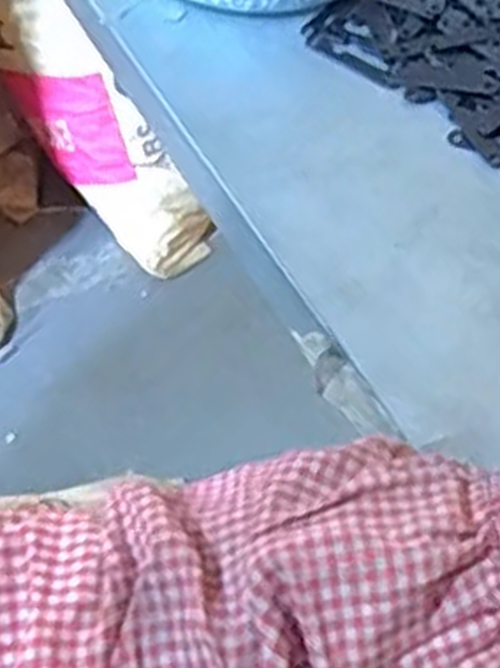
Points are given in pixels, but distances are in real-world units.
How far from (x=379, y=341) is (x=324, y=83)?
5.78 inches

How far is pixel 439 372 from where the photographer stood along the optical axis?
1.287ft

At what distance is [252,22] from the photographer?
1.702 ft

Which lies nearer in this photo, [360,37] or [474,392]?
[474,392]

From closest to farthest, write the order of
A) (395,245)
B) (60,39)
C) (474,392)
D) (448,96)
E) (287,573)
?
(287,573) → (474,392) → (395,245) → (448,96) → (60,39)

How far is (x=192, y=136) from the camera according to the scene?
1.551ft

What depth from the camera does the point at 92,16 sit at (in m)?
0.53

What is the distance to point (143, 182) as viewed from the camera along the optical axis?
1480 millimetres

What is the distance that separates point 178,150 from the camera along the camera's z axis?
1.544ft

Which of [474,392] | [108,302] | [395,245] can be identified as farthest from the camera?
[108,302]

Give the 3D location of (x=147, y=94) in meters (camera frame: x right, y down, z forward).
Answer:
(-0.045, -0.107, 0.490)

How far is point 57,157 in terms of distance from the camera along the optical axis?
4.935 feet

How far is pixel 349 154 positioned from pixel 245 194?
0.05 meters

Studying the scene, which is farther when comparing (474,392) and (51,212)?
(51,212)

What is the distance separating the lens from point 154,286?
1528 mm

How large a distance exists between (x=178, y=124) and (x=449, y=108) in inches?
4.69

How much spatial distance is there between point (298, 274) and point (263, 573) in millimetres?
165

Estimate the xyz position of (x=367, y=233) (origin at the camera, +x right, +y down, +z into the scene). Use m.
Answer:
(0.047, -0.040, 0.434)

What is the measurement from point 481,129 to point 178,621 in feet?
0.85

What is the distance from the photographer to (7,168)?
160.3cm

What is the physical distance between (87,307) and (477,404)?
1.18 m

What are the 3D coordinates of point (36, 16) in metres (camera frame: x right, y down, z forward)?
(-0.260, -0.388, 1.354)

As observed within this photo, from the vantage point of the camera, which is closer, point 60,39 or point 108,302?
point 60,39
